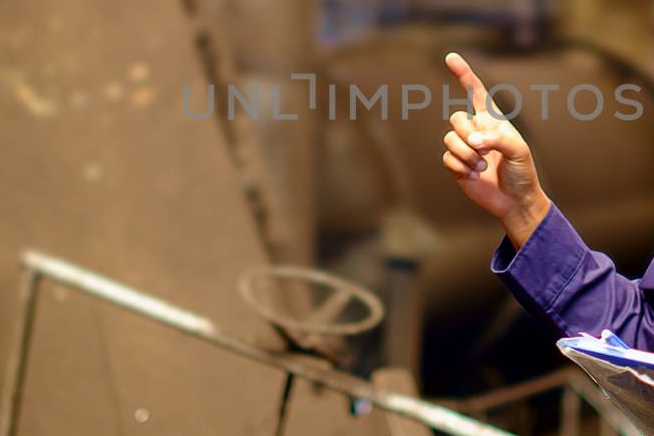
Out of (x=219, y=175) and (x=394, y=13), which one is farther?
(x=394, y=13)

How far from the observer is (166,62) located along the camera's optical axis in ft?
15.4

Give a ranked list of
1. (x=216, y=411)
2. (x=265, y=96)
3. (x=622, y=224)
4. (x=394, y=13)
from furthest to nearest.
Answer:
(x=394, y=13) → (x=622, y=224) → (x=265, y=96) → (x=216, y=411)

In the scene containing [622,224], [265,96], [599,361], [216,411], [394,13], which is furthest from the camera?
[394,13]

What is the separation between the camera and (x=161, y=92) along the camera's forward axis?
463cm

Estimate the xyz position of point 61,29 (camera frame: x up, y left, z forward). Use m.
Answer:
(0.62, 0.87, 4.72)

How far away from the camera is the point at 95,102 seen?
4.57 m

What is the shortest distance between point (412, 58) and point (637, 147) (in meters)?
1.64

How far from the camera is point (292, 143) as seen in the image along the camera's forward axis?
20.1 feet

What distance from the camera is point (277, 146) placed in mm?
6088

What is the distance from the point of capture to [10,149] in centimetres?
442

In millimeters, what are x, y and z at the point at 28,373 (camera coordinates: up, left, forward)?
(-408, 788, 3912)

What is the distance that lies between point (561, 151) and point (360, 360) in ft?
8.52

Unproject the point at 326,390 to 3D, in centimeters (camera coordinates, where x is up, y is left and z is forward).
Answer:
(-48, 0, 405)

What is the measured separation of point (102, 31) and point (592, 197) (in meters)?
4.32

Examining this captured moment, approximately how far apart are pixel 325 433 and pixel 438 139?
3768 mm

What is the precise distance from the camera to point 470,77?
68.1 inches

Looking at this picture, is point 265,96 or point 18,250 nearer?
point 18,250

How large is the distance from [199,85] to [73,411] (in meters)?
1.24

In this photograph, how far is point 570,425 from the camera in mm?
6958

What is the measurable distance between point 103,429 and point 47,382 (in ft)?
0.66

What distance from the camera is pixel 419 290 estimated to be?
7.01 m

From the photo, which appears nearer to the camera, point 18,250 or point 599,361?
point 599,361
